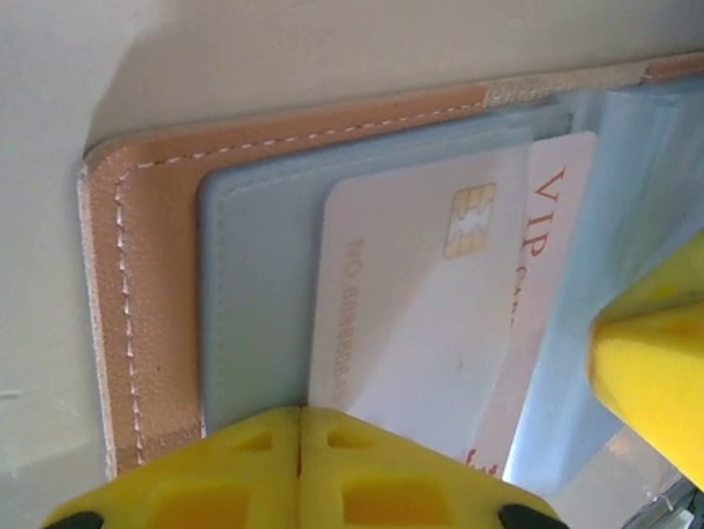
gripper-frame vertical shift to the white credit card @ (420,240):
Up: 3 cm
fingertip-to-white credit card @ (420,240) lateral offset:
Right: 2 cm
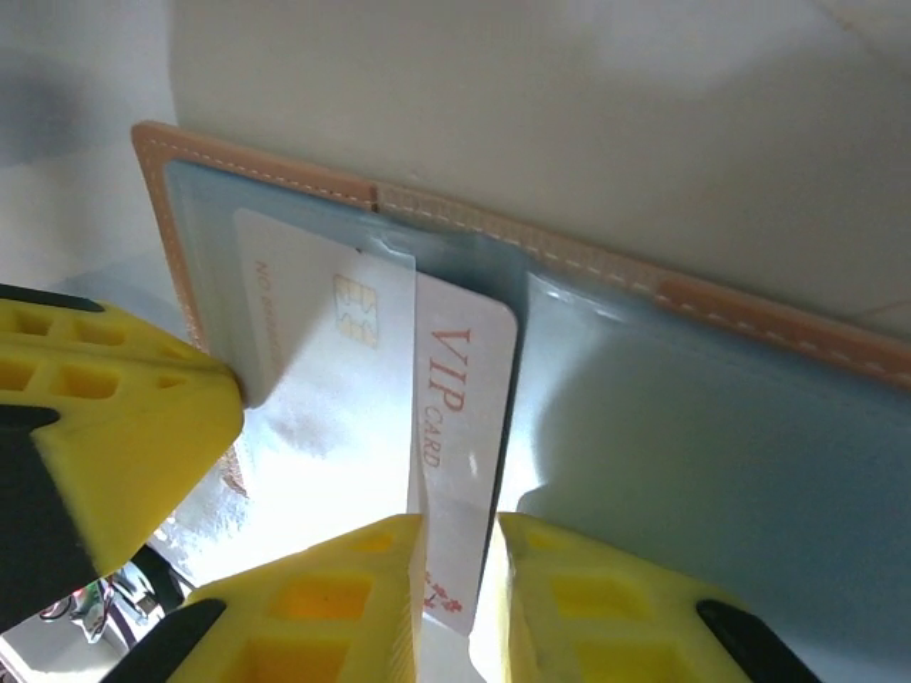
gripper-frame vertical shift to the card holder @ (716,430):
Up: 3 cm
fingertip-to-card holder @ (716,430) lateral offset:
Right: 3 cm
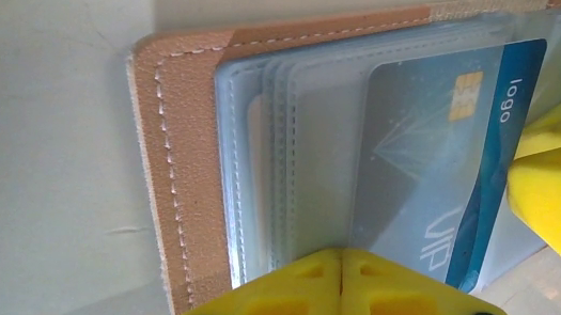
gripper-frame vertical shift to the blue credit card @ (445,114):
Up: 3 cm
